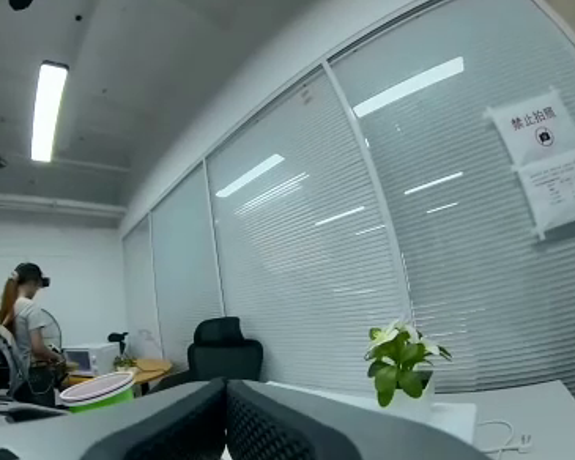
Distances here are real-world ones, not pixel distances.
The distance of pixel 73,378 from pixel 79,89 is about 3.06 m.
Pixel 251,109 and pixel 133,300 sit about 2.72 m from each other.
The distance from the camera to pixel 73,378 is 1.16 m.
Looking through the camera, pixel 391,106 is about 1.07 m away.
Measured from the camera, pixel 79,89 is 1.86 m away.
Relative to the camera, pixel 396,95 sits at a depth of 1.06 m.
